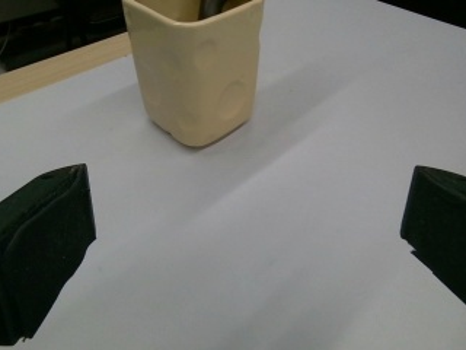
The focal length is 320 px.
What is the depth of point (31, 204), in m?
0.070
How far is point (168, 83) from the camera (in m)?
0.233
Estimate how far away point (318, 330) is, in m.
0.179
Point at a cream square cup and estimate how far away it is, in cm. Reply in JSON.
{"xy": [197, 54], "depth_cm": 20.5}
